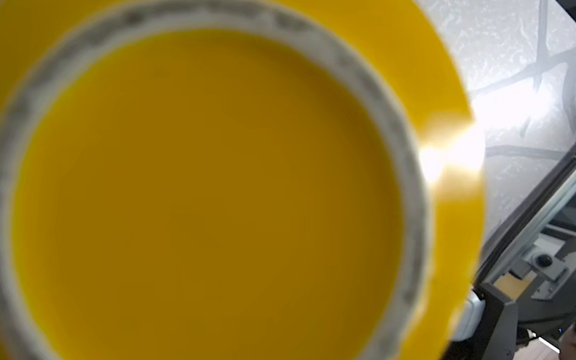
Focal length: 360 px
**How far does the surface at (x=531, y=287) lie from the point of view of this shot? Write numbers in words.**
eighty-two centimetres

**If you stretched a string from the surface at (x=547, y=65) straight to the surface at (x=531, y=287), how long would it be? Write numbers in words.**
forty-two centimetres

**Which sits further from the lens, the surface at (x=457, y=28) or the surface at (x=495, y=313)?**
the surface at (x=457, y=28)

